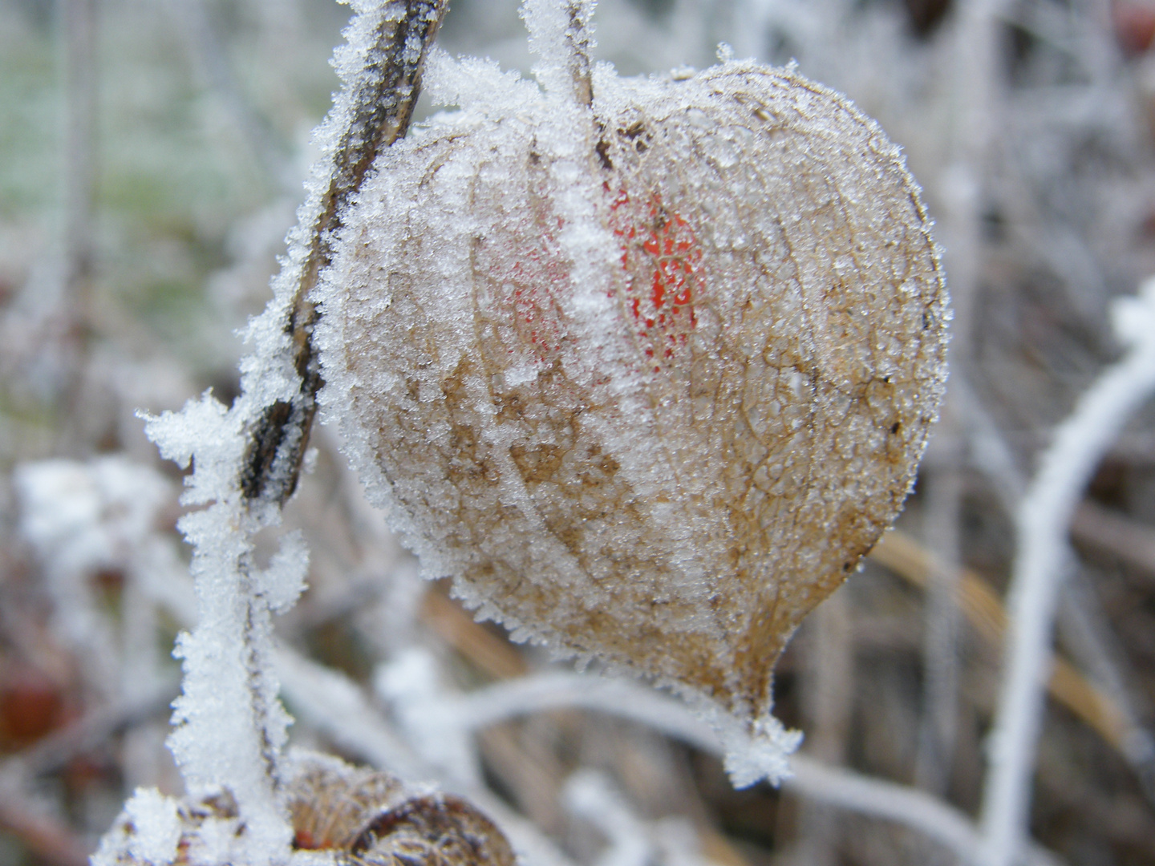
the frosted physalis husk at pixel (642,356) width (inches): 1.8
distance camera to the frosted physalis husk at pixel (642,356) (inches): 3.8
